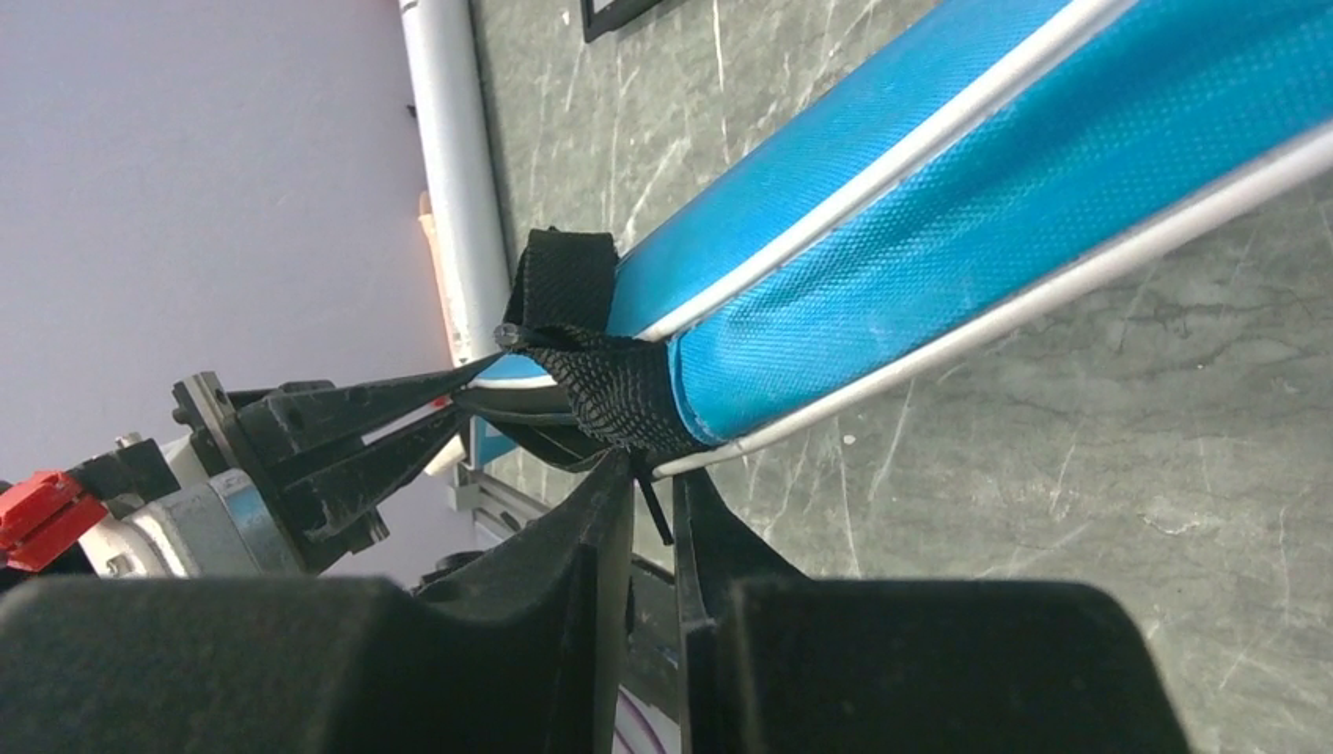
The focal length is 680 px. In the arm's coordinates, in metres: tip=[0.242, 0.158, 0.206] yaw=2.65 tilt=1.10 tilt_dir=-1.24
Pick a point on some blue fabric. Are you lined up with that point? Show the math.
Blue fabric: at (1197, 85)
Where the gripper would land if lowered straight down: (1088, 359)
Error right in the image ≈ 0.092 m
Error up in the image ≈ 0.063 m
Image right, in the arm's axes = (cos(yaw), sin(yaw)) = (cos(2.65), sin(2.65)) = (-0.882, 0.472)
Image up, in the arm's axes = (-sin(yaw), cos(yaw)) = (-0.472, -0.882)
Move = error right · image right + error up · image up = 0.092 · (-0.882, 0.472) + 0.063 · (-0.472, -0.882) = (-0.111, -0.012) m
Goal = tip + move = (0.242, 0.158) + (-0.111, -0.012) = (0.131, 0.146) m
Length of the move = √((-0.111)² + (-0.012)²) = 0.112 m
Lined up (within 0.02 m)? 0.112 ≥ 0.02, so no
